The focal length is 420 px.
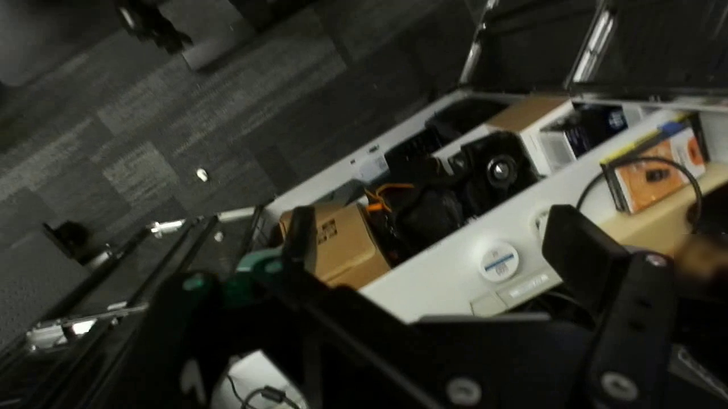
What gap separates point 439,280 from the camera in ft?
2.272

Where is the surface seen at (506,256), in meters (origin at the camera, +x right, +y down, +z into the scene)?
(0.235, 0.085, 0.698)

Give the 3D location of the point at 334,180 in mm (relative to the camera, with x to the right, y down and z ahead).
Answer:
(-85, -67, 1124)

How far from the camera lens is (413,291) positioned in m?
0.689

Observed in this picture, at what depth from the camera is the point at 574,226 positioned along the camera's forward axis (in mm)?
139

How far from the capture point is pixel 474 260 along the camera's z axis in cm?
69.6

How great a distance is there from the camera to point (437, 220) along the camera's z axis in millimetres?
863

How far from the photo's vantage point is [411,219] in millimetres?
864

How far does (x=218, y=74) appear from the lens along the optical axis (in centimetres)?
114.7

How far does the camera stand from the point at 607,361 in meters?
0.074

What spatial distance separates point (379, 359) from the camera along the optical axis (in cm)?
7.5

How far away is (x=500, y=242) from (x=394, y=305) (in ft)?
0.671

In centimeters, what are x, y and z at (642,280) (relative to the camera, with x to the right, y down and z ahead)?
(6.6, 1.8, 9.9)
